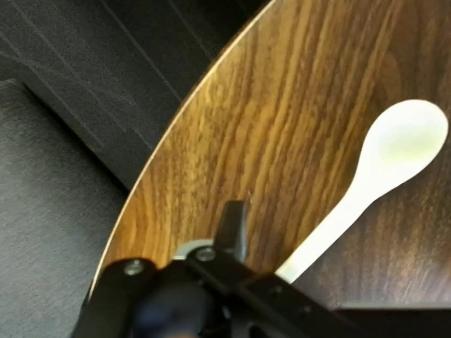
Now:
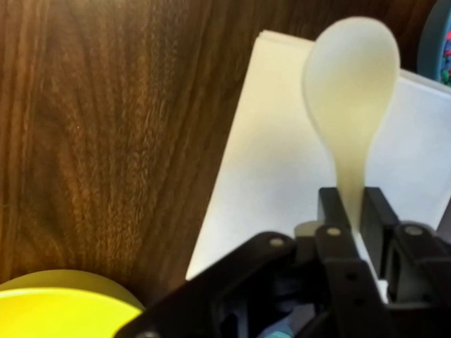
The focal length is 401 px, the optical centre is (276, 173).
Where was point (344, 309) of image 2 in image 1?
on the gripper
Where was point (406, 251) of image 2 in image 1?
on the gripper
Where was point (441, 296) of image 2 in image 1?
on the gripper
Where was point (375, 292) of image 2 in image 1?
on the gripper
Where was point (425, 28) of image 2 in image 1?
out of view
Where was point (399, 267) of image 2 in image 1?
on the gripper
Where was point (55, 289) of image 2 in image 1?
out of view
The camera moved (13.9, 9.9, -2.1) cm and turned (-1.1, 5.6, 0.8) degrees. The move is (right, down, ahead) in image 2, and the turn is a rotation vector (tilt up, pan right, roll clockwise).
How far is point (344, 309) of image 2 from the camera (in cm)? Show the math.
In image 1: it moves with the camera, so can't triangulate
Depth by eye ≈ 8.6 cm
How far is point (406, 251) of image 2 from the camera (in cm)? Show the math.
In image 1: it moves with the camera, so can't triangulate
Depth by eye ≈ 11.7 cm
